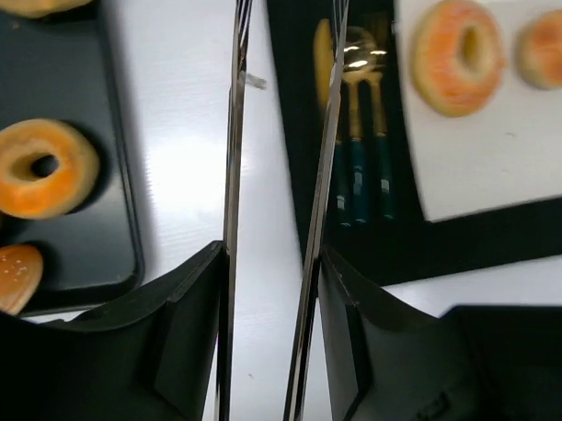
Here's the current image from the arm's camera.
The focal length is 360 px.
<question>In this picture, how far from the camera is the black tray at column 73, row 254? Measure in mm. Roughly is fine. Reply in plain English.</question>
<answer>350 mm or so.</answer>
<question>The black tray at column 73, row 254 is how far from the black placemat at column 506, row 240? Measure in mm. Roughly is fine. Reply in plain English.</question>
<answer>My estimate is 434 mm.</answer>
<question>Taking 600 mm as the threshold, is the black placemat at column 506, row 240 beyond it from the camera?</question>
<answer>no</answer>
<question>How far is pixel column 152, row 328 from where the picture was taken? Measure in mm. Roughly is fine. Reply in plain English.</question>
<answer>Pixel column 152, row 328 sits about 71 mm away.</answer>
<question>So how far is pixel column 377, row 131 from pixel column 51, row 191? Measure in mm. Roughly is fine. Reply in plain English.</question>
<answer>Just about 295 mm.</answer>
